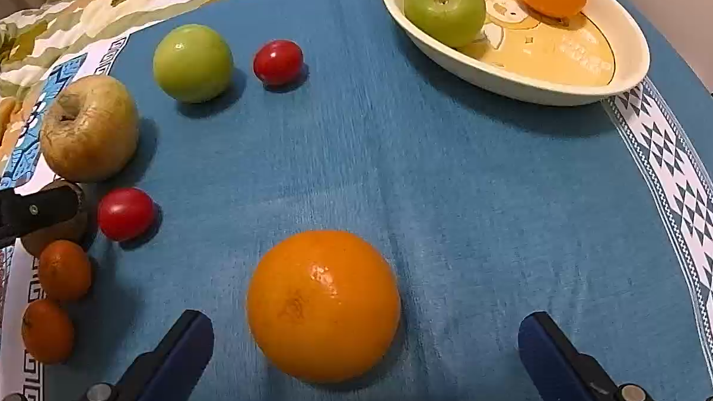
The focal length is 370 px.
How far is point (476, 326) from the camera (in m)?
0.148
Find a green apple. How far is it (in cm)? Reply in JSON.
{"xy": [192, 64], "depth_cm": 19.0}
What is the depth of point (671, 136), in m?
0.185
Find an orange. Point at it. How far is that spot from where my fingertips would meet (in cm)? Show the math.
Where the fingertips would meet: at (365, 312), depth ≈ 12.9 cm
Orange: at (324, 308), depth ≈ 11.5 cm
Forward = object depth − fingertip depth = 11.5 − 12.9 = -1.4 cm
Right of the fingertips ≈ -1.3 cm
Down from the fingertips ≈ -0.5 cm
Total distance = √(forward² + right² + down²) = √((-1.4)² + (-1.3)² + (-0.5)²) = 2.0 cm
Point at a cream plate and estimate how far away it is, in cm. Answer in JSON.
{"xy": [588, 59], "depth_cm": 21.3}
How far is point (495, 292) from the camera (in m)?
0.154
